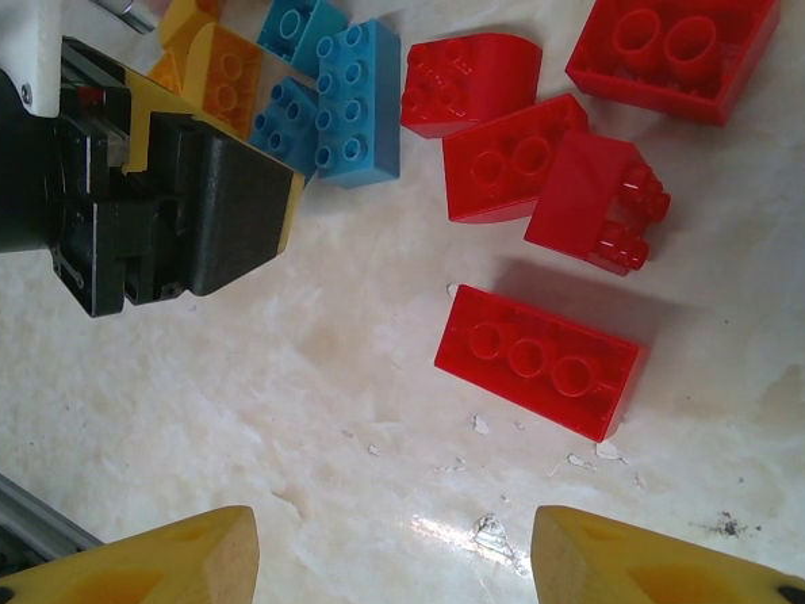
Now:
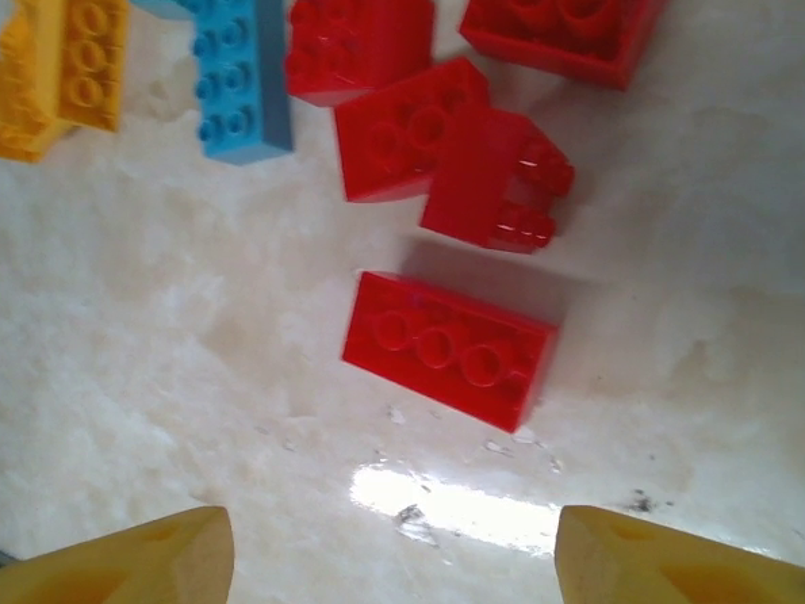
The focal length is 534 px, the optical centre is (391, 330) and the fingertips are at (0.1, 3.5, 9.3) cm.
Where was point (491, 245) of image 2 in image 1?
[591, 260]
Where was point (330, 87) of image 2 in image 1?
[441, 119]
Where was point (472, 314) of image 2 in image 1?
[564, 327]
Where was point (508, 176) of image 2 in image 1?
[610, 196]
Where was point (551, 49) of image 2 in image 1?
[653, 87]
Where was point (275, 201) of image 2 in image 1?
[378, 221]
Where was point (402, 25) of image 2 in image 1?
[512, 66]
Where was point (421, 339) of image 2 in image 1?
[513, 349]
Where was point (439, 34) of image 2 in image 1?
[545, 75]
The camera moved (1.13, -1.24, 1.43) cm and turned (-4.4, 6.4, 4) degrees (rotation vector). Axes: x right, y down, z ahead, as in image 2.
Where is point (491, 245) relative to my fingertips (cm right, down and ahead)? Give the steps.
In image 1: (591, 260)
Lens distortion: small
Corrected for the turn = (591, 260) rotated by (4.4, -6.4, -4) degrees = (521, 209)
Shift in y = 209 - 245 = -36 px
Pixels from centre = 209 - 330 = -121 px
Depth = (focal length · move down - pixels from centre · move ahead) / shift = (534 · (-1.24) - (-121) · 1.43) / (-36) = (-662.16 - (-173.03)) / (-36) = -489.13 / (-36) = 13.6 cm
Right of the camera = (x - centre x) · depth / focal length = (491 - 391) · 13.6 / 534 = 2.5 cm
Down from the camera = (y - centre y) · depth / focal length = (245 - 330) · 13.6 / 534 = -2.2 cm
From the fingertips = (right, down, depth) - fingertips = (2.5, -2.2, 13.6) - (0.1, 3.5, 9.3) = (2.4, -5.7, 4.3) cm
If I closed now, would that point be between the fingertips? no
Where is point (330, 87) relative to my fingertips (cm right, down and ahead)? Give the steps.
In image 1: (441, 119)
Lens distortion: small
Corrected for the turn = (441, 119) rotated by (4.4, -6.4, -4) degrees = (365, 70)
Shift in x = 365 - 330 = 35 px
Pixels from centre = 365 - 391 = -26 px
Depth = (focal length · move right - pixels from centre · move ahead) / shift = (534 · 1.13 - (-26) · 1.43) / 35 = (603.42 - (-37.18)) / 35 = 640.6 / 35 = 18.3 cm
Right of the camera = (x - centre x) · depth / focal length = (330 - 391) · 18.3 / 534 = -2.1 cm
Down from the camera = (y - centre y) · depth / focal length = (87 - 330) · 18.3 / 534 = -8.3 cm
From the fingertips = (right, down, depth) - fingertips = (-2.1, -8.3, 18.3) - (0.1, 3.5, 9.3) = (-2.2, -11.8, 9.0) cm
If I closed now, would that point be between the fingertips? no
